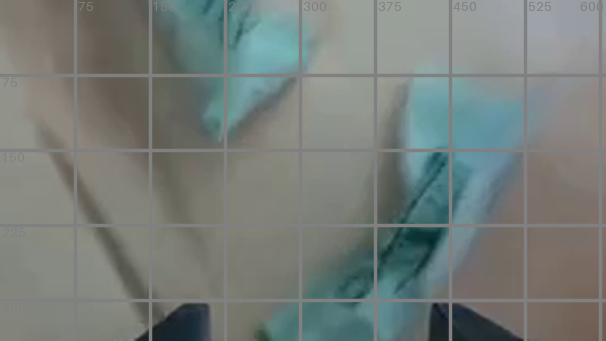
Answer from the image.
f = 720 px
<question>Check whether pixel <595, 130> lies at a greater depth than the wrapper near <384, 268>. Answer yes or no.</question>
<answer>yes</answer>
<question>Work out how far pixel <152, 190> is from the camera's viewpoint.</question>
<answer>125 millimeters</answer>
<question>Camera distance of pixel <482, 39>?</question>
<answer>138 millimeters</answer>
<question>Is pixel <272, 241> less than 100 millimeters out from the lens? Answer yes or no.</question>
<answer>no</answer>
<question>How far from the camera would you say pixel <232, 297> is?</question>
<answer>121 millimeters</answer>
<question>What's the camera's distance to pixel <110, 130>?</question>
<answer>127 millimeters</answer>
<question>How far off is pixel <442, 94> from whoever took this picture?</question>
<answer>134 millimeters</answer>
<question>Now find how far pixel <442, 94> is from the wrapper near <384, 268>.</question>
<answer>37 millimeters</answer>
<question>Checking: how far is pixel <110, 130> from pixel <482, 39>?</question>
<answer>70 millimeters</answer>
